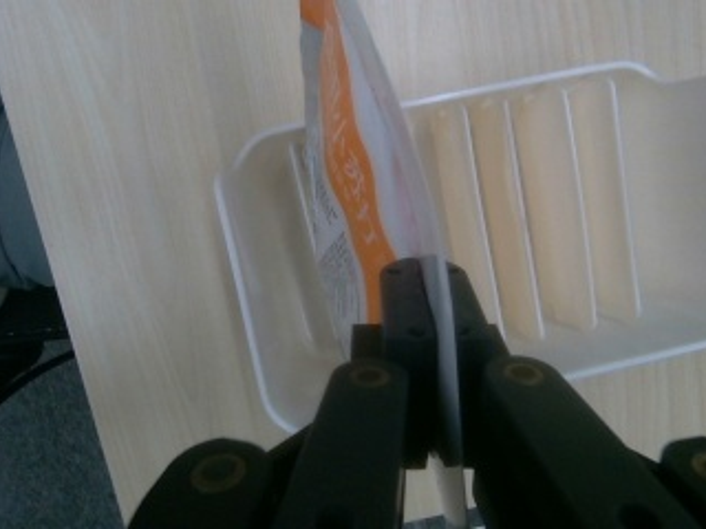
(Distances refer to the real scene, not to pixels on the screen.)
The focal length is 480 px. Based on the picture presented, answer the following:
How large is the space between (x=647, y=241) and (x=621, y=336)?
0.062 metres

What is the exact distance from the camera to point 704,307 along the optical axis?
267mm

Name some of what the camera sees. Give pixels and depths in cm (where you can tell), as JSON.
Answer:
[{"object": "tray", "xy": [680, 199], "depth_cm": 26.7}, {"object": "pouch", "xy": [349, 188]}]

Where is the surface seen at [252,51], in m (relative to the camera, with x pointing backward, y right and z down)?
(-0.279, -0.058, -0.123)

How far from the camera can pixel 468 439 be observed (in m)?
0.078

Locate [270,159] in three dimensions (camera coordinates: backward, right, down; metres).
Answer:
(-0.289, -0.049, -0.063)

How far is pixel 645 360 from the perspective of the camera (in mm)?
267

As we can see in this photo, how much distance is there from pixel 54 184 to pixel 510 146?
10.66 inches

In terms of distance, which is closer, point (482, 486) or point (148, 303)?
point (482, 486)

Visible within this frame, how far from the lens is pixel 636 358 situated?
26.9 centimetres

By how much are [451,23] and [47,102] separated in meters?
0.236

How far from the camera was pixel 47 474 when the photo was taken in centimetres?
105.0

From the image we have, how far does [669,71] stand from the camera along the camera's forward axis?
0.943ft

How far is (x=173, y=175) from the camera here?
287mm

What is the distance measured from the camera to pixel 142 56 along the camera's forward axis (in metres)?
0.276

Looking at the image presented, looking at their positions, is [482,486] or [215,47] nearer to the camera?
[482,486]

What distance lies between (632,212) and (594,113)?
0.218 feet

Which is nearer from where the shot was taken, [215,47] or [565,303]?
[215,47]
